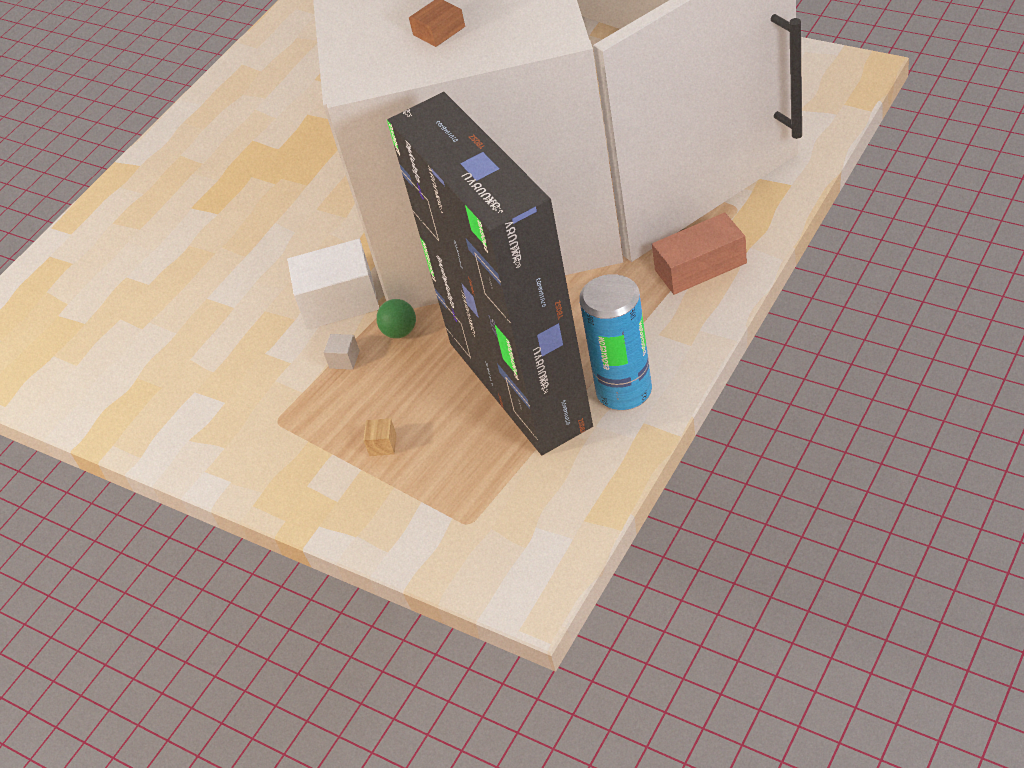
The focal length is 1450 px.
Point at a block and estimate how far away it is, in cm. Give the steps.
Position in the image: (437, 22)
Edges: (416, 36), (458, 7)
Apparent size = sqrt((458 - 416)**2 + (36 - 7)**2) = 51 px
True size ~ 4.6 cm
Depth = focal length * true size / apparent size = 1450 * 4.6 / 51 = 130.8 cm
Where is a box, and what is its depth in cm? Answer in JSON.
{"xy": [495, 269], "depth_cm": 116.1}
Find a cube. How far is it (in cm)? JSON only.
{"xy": [380, 437], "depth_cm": 134.9}
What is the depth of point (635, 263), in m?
1.479
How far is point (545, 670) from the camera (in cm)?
194.3
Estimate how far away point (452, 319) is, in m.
1.385
